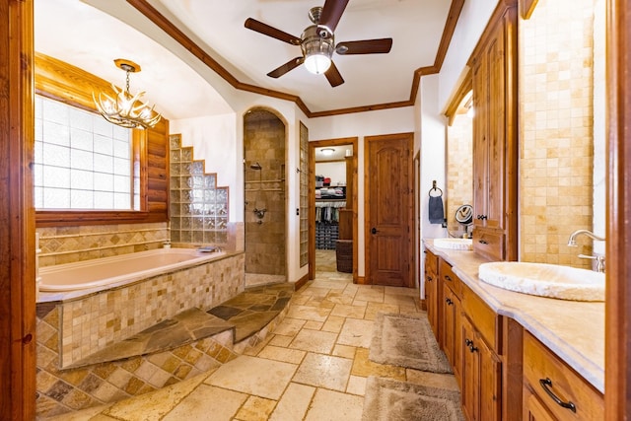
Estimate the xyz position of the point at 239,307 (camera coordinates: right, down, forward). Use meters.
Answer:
(-0.84, 1.06, 2.81)

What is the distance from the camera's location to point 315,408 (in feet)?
5.19

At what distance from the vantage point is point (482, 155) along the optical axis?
1.76 metres

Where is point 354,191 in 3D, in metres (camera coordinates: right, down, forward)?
(0.63, -0.30, 4.16)

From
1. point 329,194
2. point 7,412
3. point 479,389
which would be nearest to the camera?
point 479,389

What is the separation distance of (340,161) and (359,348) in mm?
5943

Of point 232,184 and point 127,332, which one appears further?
point 232,184

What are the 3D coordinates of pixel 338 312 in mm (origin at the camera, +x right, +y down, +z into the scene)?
(272, 1193, 3020)

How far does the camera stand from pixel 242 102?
3.51 m

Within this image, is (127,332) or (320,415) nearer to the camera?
(320,415)

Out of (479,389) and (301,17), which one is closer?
(479,389)

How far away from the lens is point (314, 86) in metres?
3.38

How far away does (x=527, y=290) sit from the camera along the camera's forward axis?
93cm

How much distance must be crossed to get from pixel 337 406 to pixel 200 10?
3.13 metres

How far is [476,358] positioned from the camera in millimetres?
1175

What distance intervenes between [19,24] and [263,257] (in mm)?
3657

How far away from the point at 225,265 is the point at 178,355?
124cm

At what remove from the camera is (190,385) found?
1785 mm

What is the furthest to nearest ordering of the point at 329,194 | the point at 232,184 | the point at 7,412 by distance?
the point at 329,194
the point at 232,184
the point at 7,412

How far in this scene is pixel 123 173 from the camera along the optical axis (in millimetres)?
3277

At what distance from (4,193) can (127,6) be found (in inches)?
64.8

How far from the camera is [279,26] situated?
236 cm

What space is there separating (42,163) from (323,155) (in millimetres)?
5291
